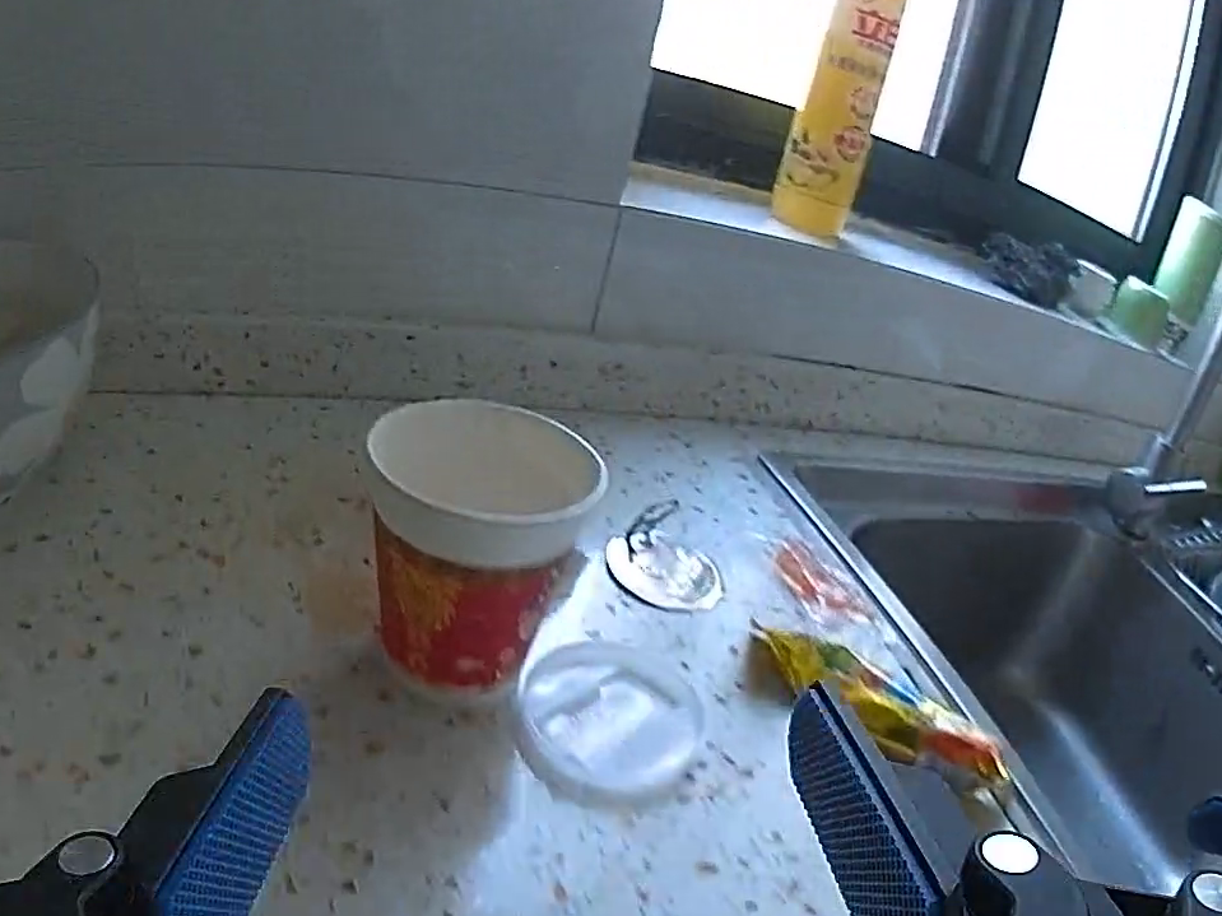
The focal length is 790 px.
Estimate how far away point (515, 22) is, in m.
0.353
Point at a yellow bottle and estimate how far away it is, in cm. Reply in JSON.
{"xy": [819, 177], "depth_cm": 47.8}
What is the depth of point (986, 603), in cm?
55.6
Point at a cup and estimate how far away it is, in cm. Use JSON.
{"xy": [507, 545], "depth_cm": 21.9}
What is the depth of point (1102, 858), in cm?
45.9
